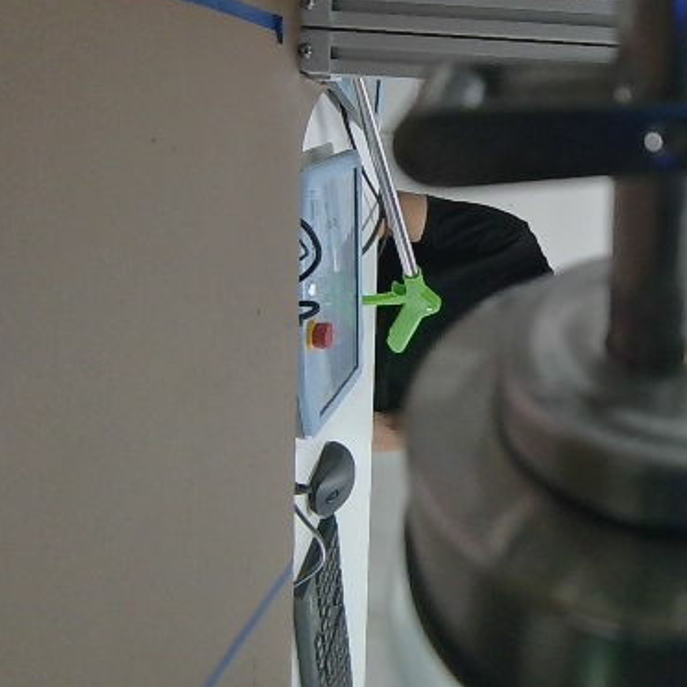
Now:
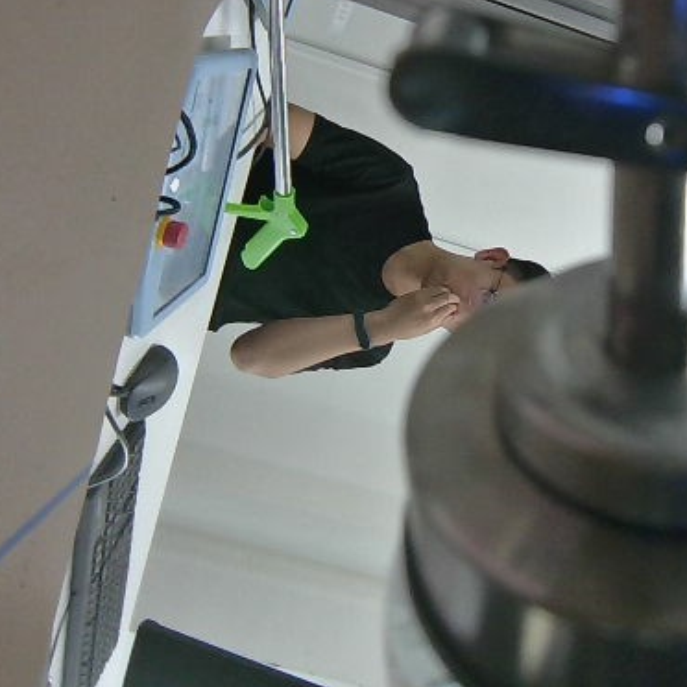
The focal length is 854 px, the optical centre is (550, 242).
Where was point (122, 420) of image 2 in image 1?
[314, 518]
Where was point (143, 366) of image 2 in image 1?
[322, 464]
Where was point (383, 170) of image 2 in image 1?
[500, 232]
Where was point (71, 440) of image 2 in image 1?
[268, 543]
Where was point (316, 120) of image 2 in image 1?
[428, 201]
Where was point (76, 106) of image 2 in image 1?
[207, 236]
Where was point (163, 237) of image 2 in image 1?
[312, 339]
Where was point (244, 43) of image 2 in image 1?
[345, 146]
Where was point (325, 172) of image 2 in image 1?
[447, 247]
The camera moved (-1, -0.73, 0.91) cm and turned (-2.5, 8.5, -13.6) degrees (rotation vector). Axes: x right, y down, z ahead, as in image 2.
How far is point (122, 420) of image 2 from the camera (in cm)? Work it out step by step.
In image 1: (314, 518)
Lens distortion: small
With the camera's turn undone = (314, 518) rotated by (2.5, -8.5, 13.6) degrees = (117, 412)
Parallax in y = 412 - 420 = -8 px, too small to triangulate
Depth by eye ~ 102.2 cm
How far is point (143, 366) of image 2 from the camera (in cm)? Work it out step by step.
In image 1: (322, 464)
Lens distortion: small
With the camera's turn undone = (322, 464) rotated by (2.5, -8.5, 13.6) degrees = (139, 359)
Parallax in y = 359 - 366 = -7 px, too small to triangulate
Depth by eye ~ 101.1 cm
